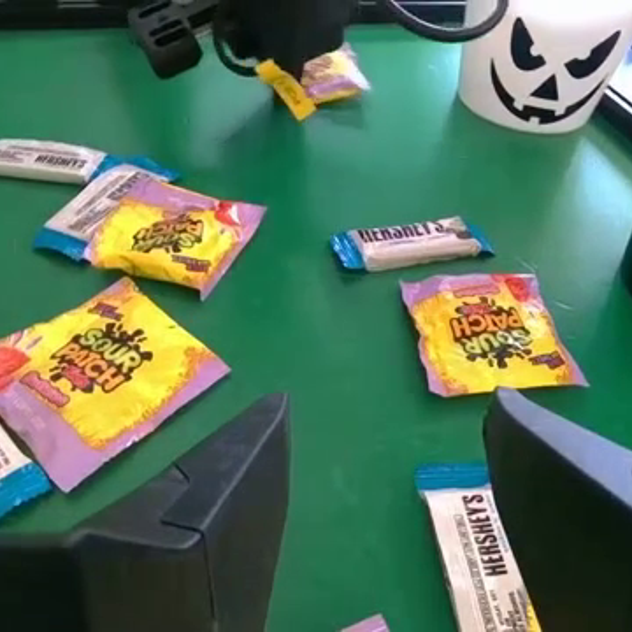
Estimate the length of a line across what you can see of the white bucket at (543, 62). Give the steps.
Real size ≈ 11.4 cm
Opposite edges: (460, 66), (617, 66)
Apparent size = 617 - 460 = 157 px
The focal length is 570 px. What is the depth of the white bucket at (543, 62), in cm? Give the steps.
Depth = focal length · real size / apparent size = 570 · 11.4 / 157 = 41.4 cm
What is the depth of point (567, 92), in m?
0.420
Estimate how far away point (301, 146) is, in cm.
40.3
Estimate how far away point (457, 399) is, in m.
0.263
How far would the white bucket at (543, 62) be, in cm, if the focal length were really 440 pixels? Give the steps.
Depth = focal length · real size / apparent size = 440 · 11.4 / 157 = 31.9 cm
